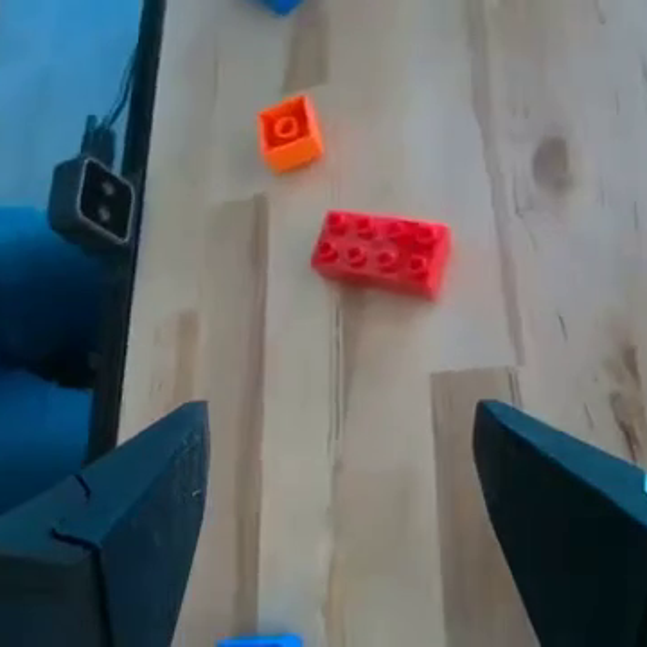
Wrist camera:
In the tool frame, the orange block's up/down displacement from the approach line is 4.2 cm up.
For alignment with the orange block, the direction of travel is left.
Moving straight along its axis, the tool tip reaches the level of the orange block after 26.2 cm.
